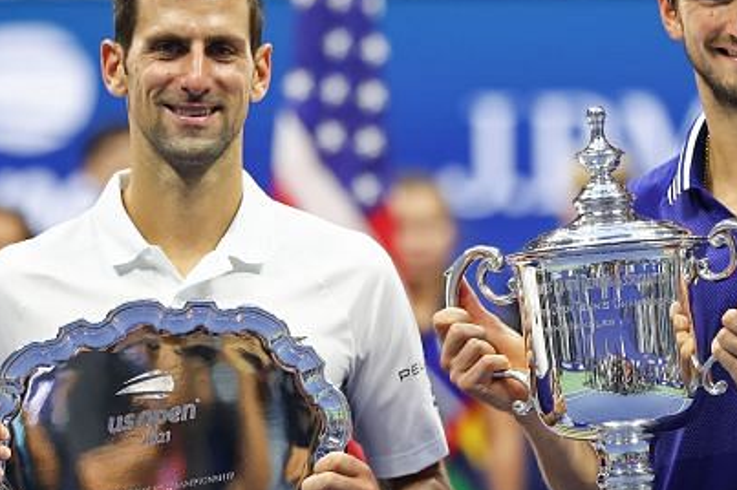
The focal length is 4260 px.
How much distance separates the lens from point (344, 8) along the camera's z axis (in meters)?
15.1

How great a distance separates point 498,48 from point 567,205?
46.8 inches

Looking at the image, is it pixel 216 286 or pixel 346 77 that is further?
pixel 346 77

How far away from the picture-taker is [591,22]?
63.4 feet

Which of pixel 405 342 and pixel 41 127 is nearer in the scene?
pixel 405 342

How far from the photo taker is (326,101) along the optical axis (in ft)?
49.2

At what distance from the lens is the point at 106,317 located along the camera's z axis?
17.9 ft

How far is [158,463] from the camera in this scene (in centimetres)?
554

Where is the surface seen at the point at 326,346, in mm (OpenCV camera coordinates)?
(-55, 134, 5627)

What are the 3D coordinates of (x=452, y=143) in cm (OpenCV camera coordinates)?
(38, -46, 1924)

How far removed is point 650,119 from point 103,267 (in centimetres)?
1355

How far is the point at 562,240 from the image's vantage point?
5.55 metres

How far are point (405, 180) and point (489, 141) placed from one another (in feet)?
14.8

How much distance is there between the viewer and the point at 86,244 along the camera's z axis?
18.6 ft

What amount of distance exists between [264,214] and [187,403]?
0.29 m

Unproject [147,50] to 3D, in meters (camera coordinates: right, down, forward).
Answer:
(-0.29, -0.25, 5.51)

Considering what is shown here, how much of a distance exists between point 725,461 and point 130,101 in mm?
911

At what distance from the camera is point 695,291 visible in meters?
5.69

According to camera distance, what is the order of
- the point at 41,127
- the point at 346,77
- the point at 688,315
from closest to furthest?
the point at 688,315 → the point at 346,77 → the point at 41,127

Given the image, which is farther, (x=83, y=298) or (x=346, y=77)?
(x=346, y=77)

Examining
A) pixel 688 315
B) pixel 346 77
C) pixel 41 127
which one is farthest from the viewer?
pixel 41 127

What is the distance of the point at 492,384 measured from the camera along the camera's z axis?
5.56m

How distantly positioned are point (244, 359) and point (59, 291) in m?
0.27
